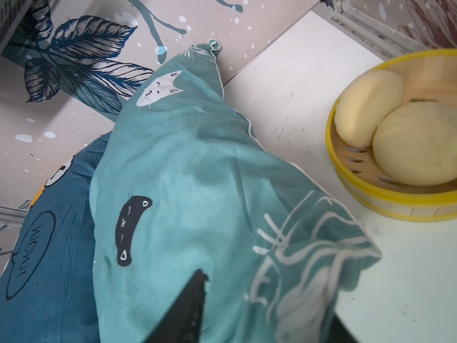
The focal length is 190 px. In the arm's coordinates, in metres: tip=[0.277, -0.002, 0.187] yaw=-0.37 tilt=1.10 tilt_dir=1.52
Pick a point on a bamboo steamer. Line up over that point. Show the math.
Bamboo steamer: at (422, 202)
Spot straight below the gripper: (329, 289)
Offset right in the picture ≈ 0.101 m
Offset up in the picture ≈ 0.058 m
Picture right, in the arm's axes = (cos(yaw), sin(yaw)) = (cos(-0.37), sin(-0.37)) = (0.932, -0.362)
Picture up, in the arm's axes = (-sin(yaw), cos(yaw)) = (0.362, 0.932)
Move = offset right × picture right + offset up × picture up = 0.101 × (0.932, -0.362) + 0.058 × (0.362, 0.932) = (0.115, 0.017) m
Target = tip + move = (0.277, -0.002) + (0.115, 0.017) = (0.392, 0.015) m
Length of the move = √(0.115² + 0.017²) = 0.116 m
Lined up to begin with (within 0.02 m)? 0.116 ≥ 0.02, so no
